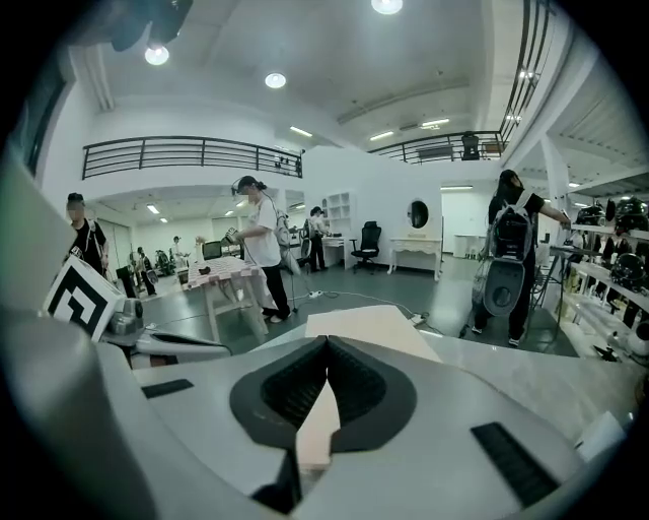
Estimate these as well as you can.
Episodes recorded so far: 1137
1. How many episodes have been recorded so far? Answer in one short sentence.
So far, 1137 episodes have been recorded.
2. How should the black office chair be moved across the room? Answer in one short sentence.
Hold it by the backrest and roll it slowly, keeping clear of the cables on the floor.
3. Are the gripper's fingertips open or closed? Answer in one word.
Closed
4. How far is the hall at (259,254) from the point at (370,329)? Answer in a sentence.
The Euclidean distance from the hall at (259,254) to the point at (370,329) measures 4.7 feet.
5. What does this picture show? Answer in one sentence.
A fisheye view over a gripper shows a large white room with a railed upper level, where several people stand near tables and shelves.
